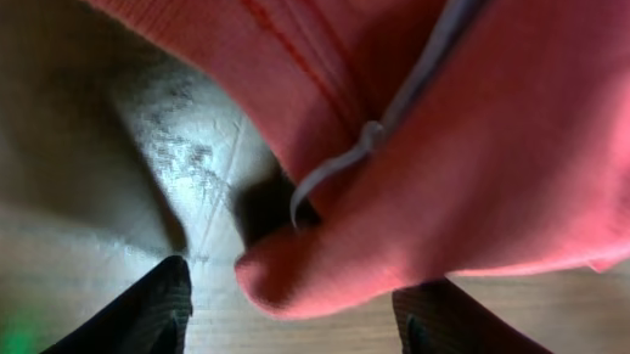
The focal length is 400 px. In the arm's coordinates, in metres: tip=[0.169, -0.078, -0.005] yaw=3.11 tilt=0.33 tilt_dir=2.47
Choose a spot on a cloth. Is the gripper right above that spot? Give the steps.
Cloth: at (517, 183)
Going straight down, the gripper lands at: (288, 275)
Error right in the image ~ 0.035 m
Error up in the image ~ 0.039 m
Image right, in the arm's axes = (cos(yaw), sin(yaw)) = (cos(3.11), sin(3.11)) = (-1.000, 0.032)
Image up, in the arm's axes = (-sin(yaw), cos(yaw)) = (-0.032, -1.000)
Move = error right * image right + error up * image up = 0.035 * (-1.000, 0.032) + 0.039 * (-0.032, -1.000) = (-0.036, -0.038) m
Target = tip + move = (0.169, -0.078) + (-0.036, -0.038) = (0.133, -0.116) m
Length of the move = sqrt((-0.036)**2 + (-0.038)**2) = 0.052 m
Lined up (within 0.02 m)? 0.052 >= 0.02, so no
